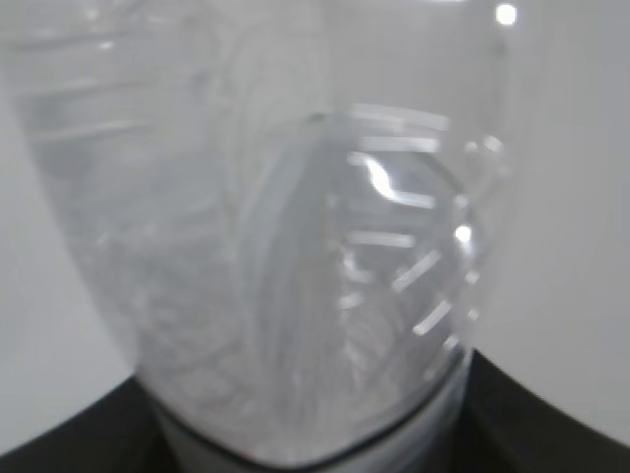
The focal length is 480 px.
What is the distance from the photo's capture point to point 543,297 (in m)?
0.290

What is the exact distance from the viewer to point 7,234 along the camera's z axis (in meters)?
0.302

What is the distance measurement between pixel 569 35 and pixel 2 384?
44.9cm

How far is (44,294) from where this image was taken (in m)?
0.331

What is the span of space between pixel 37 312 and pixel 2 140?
11.3 centimetres

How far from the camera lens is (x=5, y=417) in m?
0.290

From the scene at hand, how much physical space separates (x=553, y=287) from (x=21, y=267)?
0.331 metres

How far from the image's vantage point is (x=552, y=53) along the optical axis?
36.0 centimetres

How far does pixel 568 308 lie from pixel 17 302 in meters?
0.335

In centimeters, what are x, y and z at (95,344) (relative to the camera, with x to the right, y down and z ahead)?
(-17.4, 9.9, 38.3)

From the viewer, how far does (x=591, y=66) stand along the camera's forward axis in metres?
0.346

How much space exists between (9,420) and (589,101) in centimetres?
42.6

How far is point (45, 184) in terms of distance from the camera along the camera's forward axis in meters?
0.336

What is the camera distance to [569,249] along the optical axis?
296mm

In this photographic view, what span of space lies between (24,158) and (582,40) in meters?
0.399

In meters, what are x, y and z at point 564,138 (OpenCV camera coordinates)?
(0.167, -0.054, 0.329)

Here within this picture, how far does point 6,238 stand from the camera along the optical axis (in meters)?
0.301

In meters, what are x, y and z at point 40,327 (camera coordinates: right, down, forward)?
(-0.184, 0.073, 0.324)
